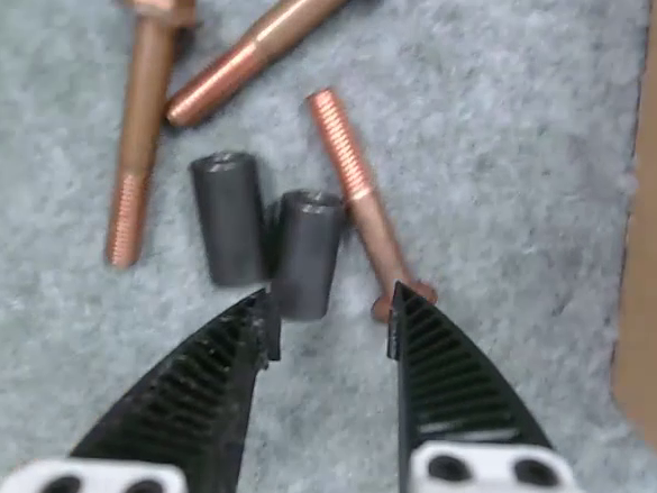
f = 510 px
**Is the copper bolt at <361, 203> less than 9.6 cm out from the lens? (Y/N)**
N

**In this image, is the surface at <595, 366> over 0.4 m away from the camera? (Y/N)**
N

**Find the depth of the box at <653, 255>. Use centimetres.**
15.2

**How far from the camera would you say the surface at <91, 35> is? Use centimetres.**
12.4

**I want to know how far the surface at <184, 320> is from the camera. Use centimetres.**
15.6

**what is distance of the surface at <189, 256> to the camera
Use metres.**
0.149

